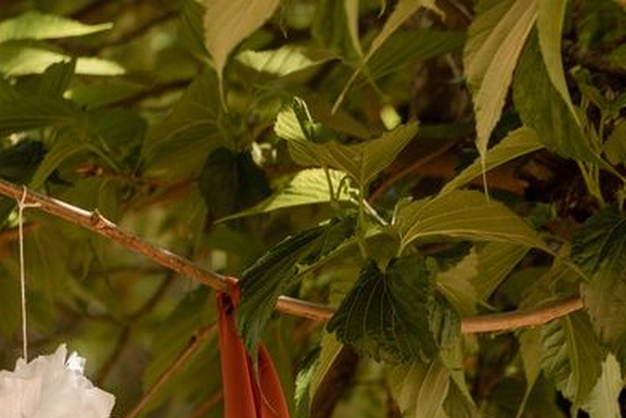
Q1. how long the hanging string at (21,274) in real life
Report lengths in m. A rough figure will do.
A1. 0.1 meters

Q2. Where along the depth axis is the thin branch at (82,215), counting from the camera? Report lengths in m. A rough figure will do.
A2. 1.5 meters

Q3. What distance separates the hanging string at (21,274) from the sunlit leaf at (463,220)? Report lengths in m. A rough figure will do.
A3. 0.3 meters

